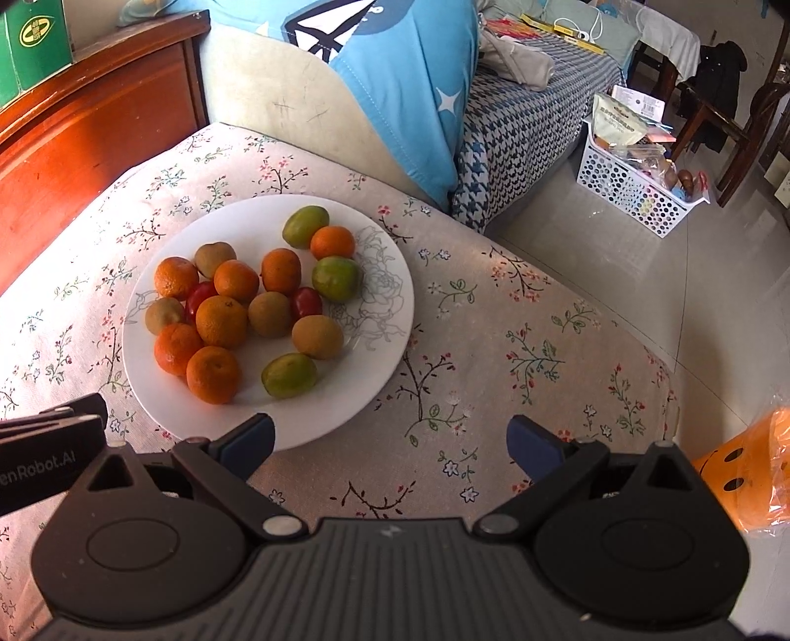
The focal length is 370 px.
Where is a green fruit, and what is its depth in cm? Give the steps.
Location: (292, 374)
Endpoints: (280, 356), (299, 394)
Size in the image = sqrt((299 - 280)^2 + (394 - 356)^2) = 42 px
Actual size: about 2.3 cm
Depth = focal length * actual size / size in the image = 370 * 2.3 / 42 = 20.3 cm
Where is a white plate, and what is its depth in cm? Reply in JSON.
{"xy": [376, 321], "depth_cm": 22.6}
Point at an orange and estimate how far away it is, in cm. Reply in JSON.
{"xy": [212, 370], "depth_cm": 18.2}
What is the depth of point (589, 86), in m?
0.713
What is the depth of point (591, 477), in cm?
7.0
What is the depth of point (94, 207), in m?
0.289
